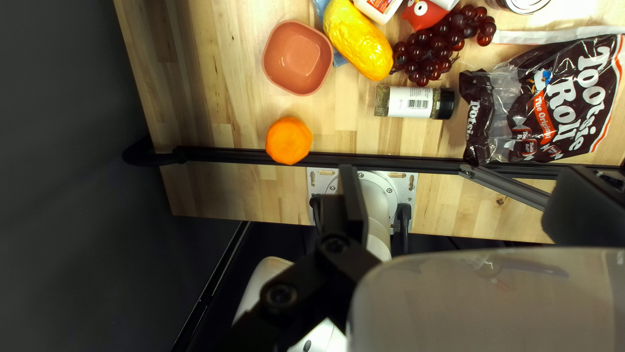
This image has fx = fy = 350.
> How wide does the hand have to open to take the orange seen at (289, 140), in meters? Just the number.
0.069
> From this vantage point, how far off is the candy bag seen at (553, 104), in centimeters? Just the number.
44.5
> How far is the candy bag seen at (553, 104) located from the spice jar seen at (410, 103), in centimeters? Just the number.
17.8
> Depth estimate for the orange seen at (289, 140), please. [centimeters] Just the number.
51.9
